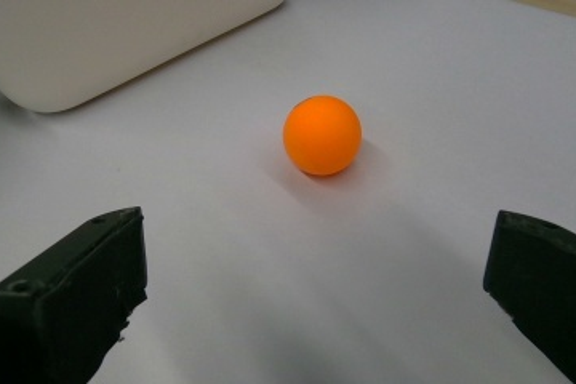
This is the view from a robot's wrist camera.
### I'm wondering whether the small orange ball is less wide than 8.5 cm. Return a boolean.
True

### Depth-wise, the bin or the small orange ball: which comes first? Reply in plain English.
Going with the small orange ball.

